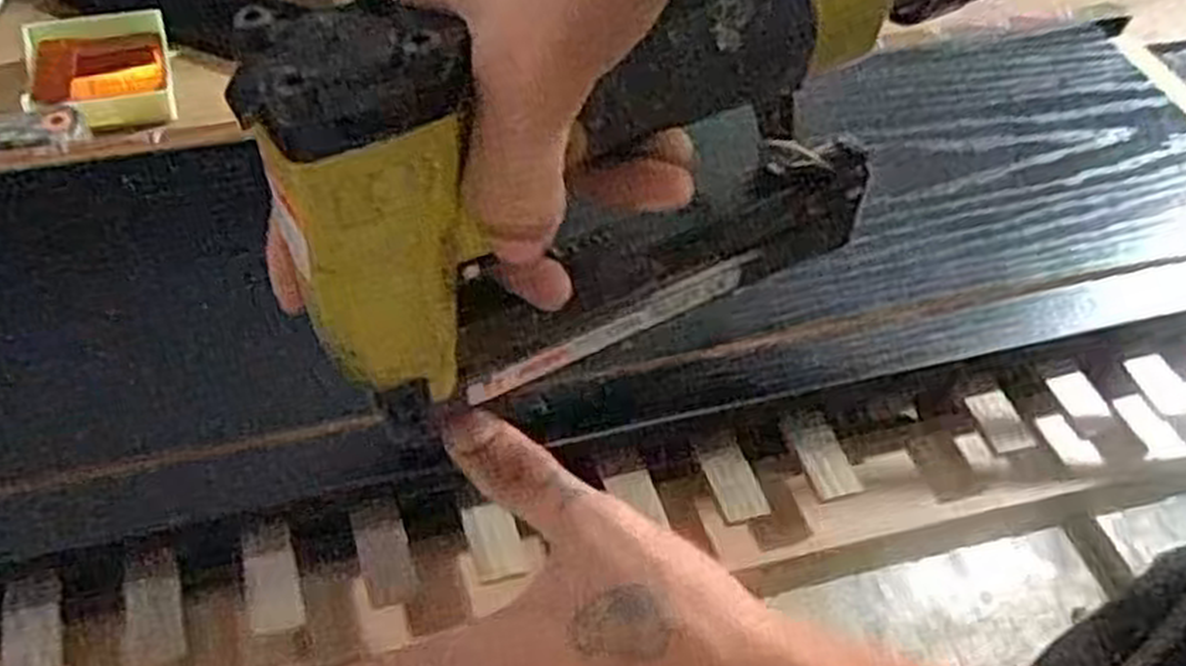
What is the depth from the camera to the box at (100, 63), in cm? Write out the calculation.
Edge pixels: (25, 69), (171, 69)
True span across the line of sight: about 7.1 cm
Apparent span = 171 - 25 = 146 px
Focal length: about 980 px
Distance = focal length * true span / apparent span = 980 * 7.1 / 146 = 47.7 cm
